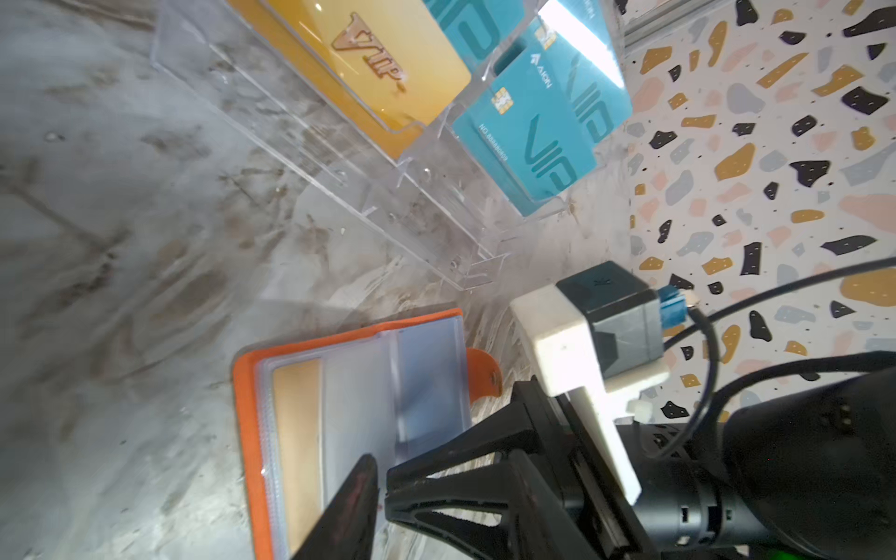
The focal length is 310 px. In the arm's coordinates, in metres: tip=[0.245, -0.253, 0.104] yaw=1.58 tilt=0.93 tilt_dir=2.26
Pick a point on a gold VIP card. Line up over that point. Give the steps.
Gold VIP card: pixel (381, 45)
Going straight down, the gripper lands at: (304, 412)
Offset right in the picture ≈ 0.001 m
Offset up in the picture ≈ 0.148 m
Picture right, in the arm's axes = (cos(yaw), sin(yaw)) = (cos(1.58), sin(1.58)) = (-0.009, 1.000)
Picture up, in the arm's axes = (-sin(yaw), cos(yaw)) = (-1.000, -0.009)
Move = offset right × picture right + offset up × picture up = 0.001 × (-0.009, 1.000) + 0.148 × (-1.000, -0.009) = (-0.148, 0.000) m
New position = tip + move = (0.245, -0.253) + (-0.148, 0.000) = (0.097, -0.253) m
Distance to move = √((-0.148)² + 0.000²) = 0.148 m
Lined up already (within 0.02 m)? 0.148 ≥ 0.02, so no
